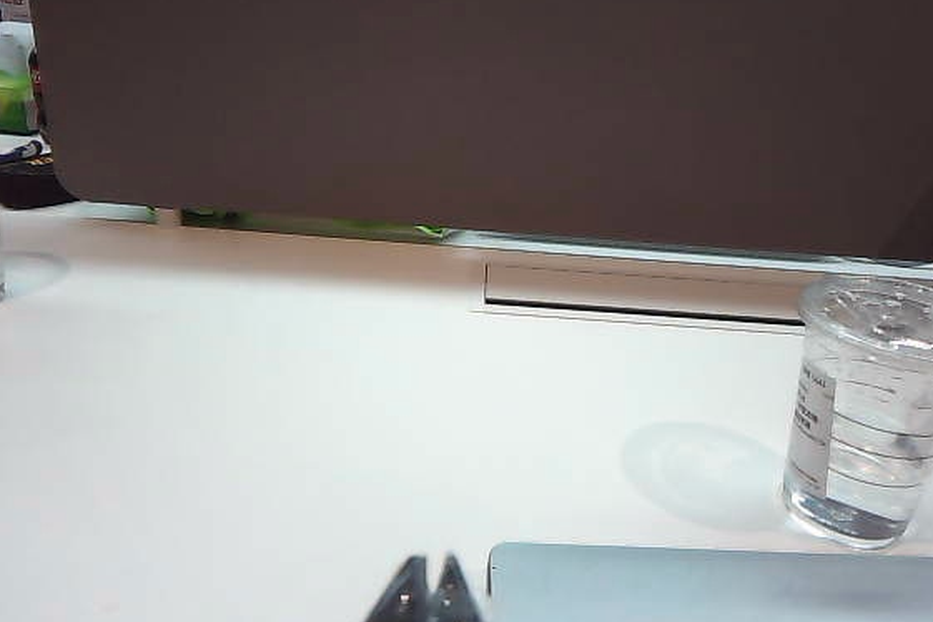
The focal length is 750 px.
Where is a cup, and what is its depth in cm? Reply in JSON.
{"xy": [897, 350], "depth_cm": 34.0}
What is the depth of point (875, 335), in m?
0.350
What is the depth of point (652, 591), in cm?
32.5
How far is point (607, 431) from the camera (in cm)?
47.6
